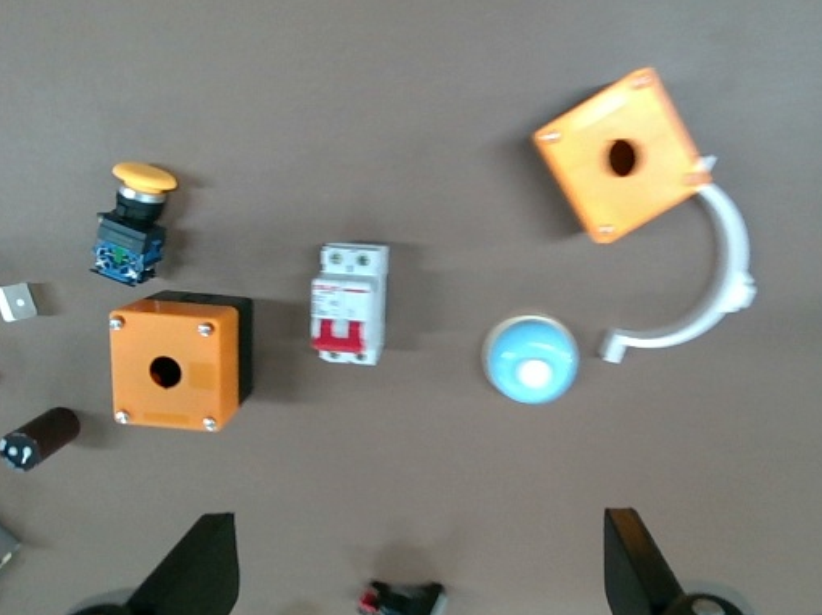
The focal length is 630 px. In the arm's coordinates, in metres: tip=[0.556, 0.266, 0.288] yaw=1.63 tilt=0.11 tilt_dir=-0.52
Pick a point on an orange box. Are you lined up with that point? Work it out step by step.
Orange box: pixel (621, 155)
Spot straight below the gripper: (466, 295)
Offset right in the image ~ 0.096 m
Offset up in the image ~ 0.096 m
Image right, in the arm's axes = (cos(yaw), sin(yaw)) = (cos(1.63), sin(1.63)) = (-0.059, 0.998)
Image up, in the arm's axes = (-sin(yaw), cos(yaw)) = (-0.998, -0.059)
Move = offset right * image right + offset up * image up = 0.096 * (-0.059, 0.998) + 0.096 * (-0.998, -0.059) = (-0.101, 0.090) m
Goal = tip + move = (0.556, 0.266) + (-0.101, 0.090) = (0.455, 0.356) m
Distance to move = sqrt((-0.101)**2 + 0.090**2) = 0.135 m
Lined up (within 0.02 m)? 0.135 >= 0.02, so no
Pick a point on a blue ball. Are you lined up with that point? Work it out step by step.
Blue ball: pixel (531, 356)
Spot straight below the gripper: (466, 295)
Offset right in the image ~ 0.045 m
Offset up in the image ~ -0.034 m
Image right, in the arm's axes = (cos(yaw), sin(yaw)) = (cos(1.63), sin(1.63)) = (-0.059, 0.998)
Image up, in the arm's axes = (-sin(yaw), cos(yaw)) = (-0.998, -0.059)
Move = offset right * image right + offset up * image up = 0.045 * (-0.059, 0.998) + (-0.034) * (-0.998, -0.059) = (0.031, 0.047) m
Goal = tip + move = (0.556, 0.266) + (0.031, 0.047) = (0.587, 0.313) m
Distance to move = sqrt(0.031**2 + 0.047**2) = 0.056 m
Lined up (within 0.02 m)? 0.056 >= 0.02, so no
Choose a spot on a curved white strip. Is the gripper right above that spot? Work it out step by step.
Curved white strip: pixel (732, 293)
Spot straight below the gripper: (466, 295)
Offset right in the image ~ 0.182 m
Offset up in the image ~ 0.004 m
Image right, in the arm's axes = (cos(yaw), sin(yaw)) = (cos(1.63), sin(1.63)) = (-0.059, 0.998)
Image up, in the arm's axes = (-sin(yaw), cos(yaw)) = (-0.998, -0.059)
Move = offset right * image right + offset up * image up = 0.182 * (-0.059, 0.998) + 0.004 * (-0.998, -0.059) = (-0.015, 0.181) m
Goal = tip + move = (0.556, 0.266) + (-0.015, 0.181) = (0.541, 0.447) m
Distance to move = sqrt((-0.015)**2 + 0.181**2) = 0.182 m
Lined up (within 0.02 m)? 0.182 >= 0.02, so no
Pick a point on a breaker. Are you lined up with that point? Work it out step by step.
Breaker: pixel (348, 292)
Spot straight below the gripper: (466, 295)
Offset right in the image ~ -0.068 m
Offset up in the image ~ 0.016 m
Image right, in the arm's axes = (cos(yaw), sin(yaw)) = (cos(1.63), sin(1.63)) = (-0.059, 0.998)
Image up, in the arm's axes = (-sin(yaw), cos(yaw)) = (-0.998, -0.059)
Move = offset right * image right + offset up * image up = -0.068 * (-0.059, 0.998) + 0.016 * (-0.998, -0.059) = (-0.012, -0.069) m
Goal = tip + move = (0.556, 0.266) + (-0.012, -0.069) = (0.544, 0.197) m
Distance to move = sqrt((-0.012)**2 + (-0.069)**2) = 0.070 m
Lined up (within 0.02 m)? 0.070 >= 0.02, so no
